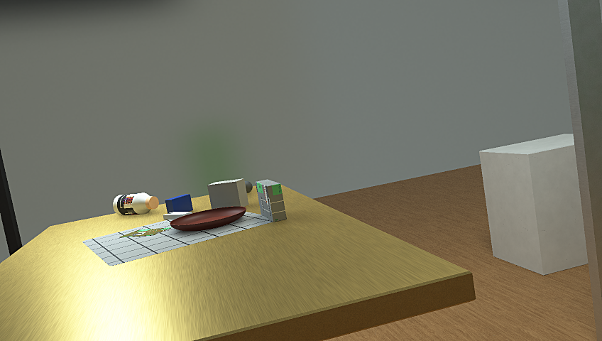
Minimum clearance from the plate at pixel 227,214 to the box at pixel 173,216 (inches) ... 2.4
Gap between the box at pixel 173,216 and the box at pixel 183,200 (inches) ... 0.3
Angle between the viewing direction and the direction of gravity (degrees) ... 84
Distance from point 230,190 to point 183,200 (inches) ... 5.2
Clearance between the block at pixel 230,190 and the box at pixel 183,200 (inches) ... 2.9
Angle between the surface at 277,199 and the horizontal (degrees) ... 90
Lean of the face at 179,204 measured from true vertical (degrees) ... 0
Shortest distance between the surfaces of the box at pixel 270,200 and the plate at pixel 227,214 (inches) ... 1.0
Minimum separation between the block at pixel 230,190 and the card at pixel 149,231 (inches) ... 5.3
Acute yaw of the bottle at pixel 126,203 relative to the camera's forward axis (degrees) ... 57
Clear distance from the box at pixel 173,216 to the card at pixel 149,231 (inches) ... 2.8
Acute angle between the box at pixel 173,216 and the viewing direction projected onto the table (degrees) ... 51
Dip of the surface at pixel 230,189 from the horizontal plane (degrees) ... 90
